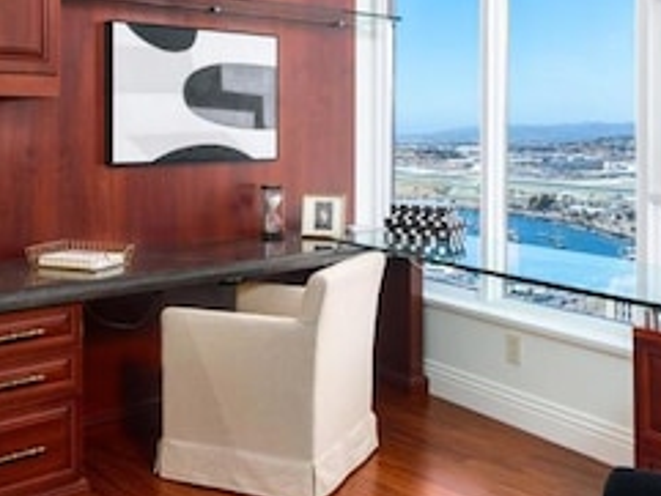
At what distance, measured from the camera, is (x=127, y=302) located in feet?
12.2

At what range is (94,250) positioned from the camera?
10.9ft

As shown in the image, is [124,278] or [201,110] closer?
[124,278]

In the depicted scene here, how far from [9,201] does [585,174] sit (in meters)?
2.28

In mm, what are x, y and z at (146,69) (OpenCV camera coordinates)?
(-783, -759, 3614)

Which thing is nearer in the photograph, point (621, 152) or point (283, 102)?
point (621, 152)

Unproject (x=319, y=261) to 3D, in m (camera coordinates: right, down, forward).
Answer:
(-0.05, 0.05, 3.63)

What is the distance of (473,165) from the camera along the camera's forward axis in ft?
13.4

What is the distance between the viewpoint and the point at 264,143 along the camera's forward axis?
13.4 feet

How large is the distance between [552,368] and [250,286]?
125 cm

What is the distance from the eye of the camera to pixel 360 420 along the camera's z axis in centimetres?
338

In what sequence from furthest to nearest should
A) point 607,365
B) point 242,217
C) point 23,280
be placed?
1. point 242,217
2. point 607,365
3. point 23,280

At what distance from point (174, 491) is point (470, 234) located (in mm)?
1765

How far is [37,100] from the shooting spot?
3.30m

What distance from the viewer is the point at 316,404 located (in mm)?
2996

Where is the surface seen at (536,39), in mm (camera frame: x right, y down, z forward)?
(883, -905, 3745)

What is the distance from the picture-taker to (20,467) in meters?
2.86

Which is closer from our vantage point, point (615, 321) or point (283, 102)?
point (615, 321)

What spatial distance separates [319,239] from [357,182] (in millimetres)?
678

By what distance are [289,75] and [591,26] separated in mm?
1410

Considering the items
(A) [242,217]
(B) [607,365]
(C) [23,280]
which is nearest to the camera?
(C) [23,280]

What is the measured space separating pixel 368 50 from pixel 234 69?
2.85 ft

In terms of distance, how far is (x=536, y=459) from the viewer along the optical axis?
11.4 feet
